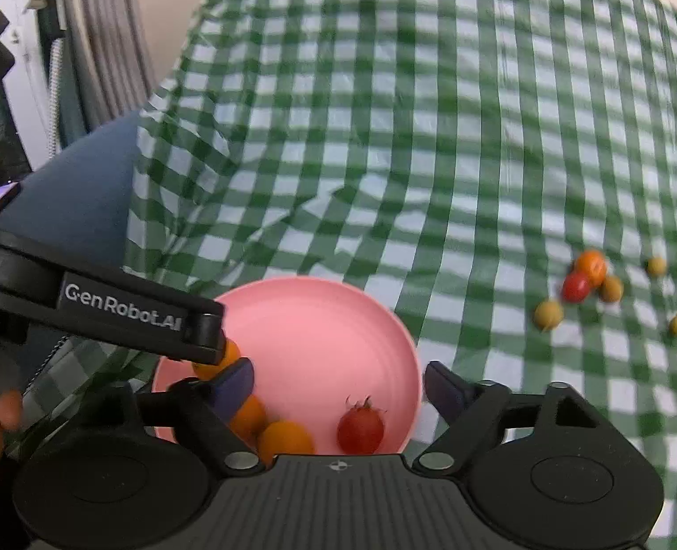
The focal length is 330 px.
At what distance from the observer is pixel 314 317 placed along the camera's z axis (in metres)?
0.278

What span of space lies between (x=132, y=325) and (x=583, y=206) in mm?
468

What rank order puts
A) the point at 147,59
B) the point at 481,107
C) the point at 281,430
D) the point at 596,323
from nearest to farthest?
the point at 281,430 → the point at 596,323 → the point at 481,107 → the point at 147,59

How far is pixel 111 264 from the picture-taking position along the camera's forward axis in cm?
29.4

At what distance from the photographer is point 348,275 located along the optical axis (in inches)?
12.87

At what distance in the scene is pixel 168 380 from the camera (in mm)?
224

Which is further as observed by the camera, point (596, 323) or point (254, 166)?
point (254, 166)

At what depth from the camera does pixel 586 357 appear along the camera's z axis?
22.8cm

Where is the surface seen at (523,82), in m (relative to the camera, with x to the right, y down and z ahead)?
(0.264, -0.279, 0.362)

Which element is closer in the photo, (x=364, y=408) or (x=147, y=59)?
(x=364, y=408)

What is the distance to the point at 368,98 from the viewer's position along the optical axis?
0.431m

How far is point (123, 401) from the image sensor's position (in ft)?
0.237

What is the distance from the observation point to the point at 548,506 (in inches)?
1.42

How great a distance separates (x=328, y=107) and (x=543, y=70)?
334mm

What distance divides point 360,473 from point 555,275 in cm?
33.9

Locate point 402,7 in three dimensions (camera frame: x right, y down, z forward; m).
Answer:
(0.096, -0.411, 0.376)

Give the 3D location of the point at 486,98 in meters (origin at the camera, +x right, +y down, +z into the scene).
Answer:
(0.204, -0.247, 0.380)

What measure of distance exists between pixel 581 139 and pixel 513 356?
34.0 centimetres

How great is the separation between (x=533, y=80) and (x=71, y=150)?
62.8 centimetres

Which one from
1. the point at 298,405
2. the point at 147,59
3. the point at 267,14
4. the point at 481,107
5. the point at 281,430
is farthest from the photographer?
the point at 147,59

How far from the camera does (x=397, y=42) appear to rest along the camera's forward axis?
400 millimetres

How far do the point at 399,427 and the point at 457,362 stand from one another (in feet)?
0.268

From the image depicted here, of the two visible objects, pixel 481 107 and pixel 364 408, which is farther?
pixel 481 107
